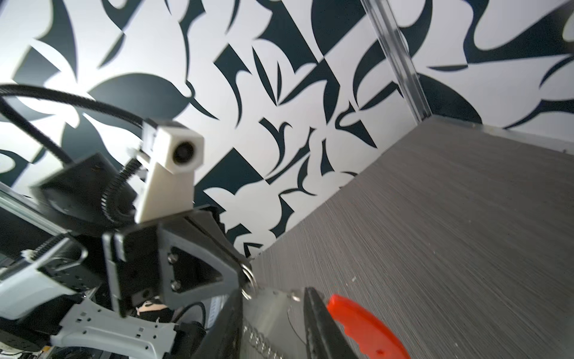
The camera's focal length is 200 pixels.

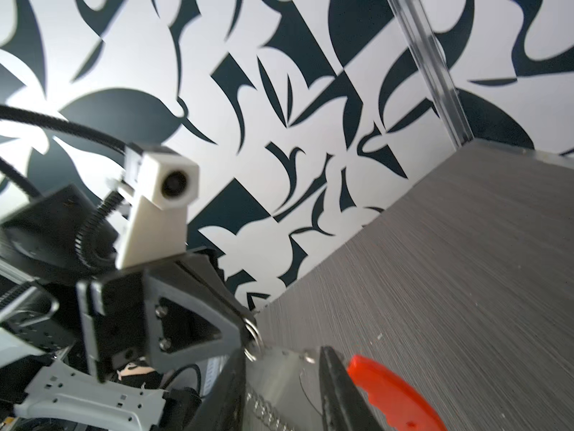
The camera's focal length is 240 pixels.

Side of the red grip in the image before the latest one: right.
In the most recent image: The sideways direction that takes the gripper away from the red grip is left.
